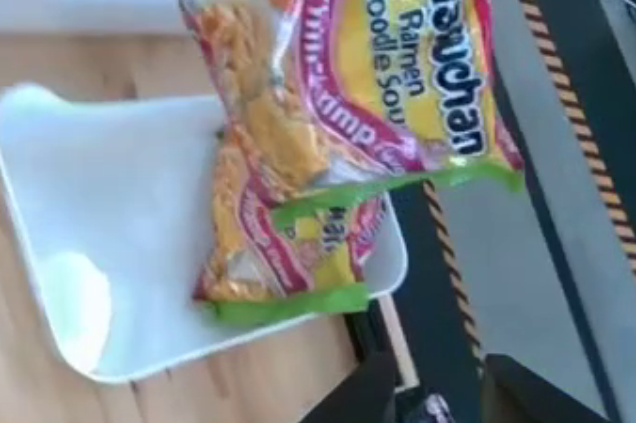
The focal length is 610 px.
- gripper lateral delta to the packet at (x=339, y=21): left by 1 inch
- the packet at (x=339, y=21) approach depth from fingertips: 5 inches
- Gripper-view vertical move to the packet at (x=339, y=21): up
